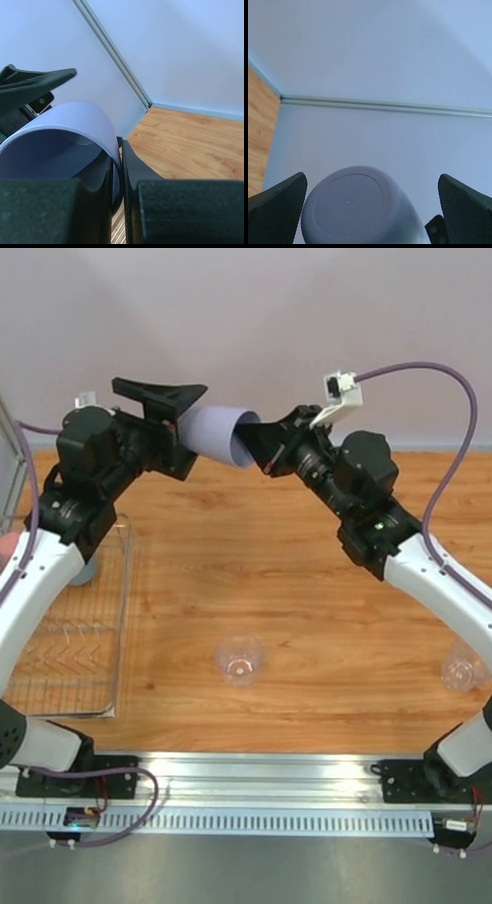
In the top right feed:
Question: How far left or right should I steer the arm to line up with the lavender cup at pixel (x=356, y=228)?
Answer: left: 0.6cm

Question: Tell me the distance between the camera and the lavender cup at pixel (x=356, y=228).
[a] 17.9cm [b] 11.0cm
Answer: b

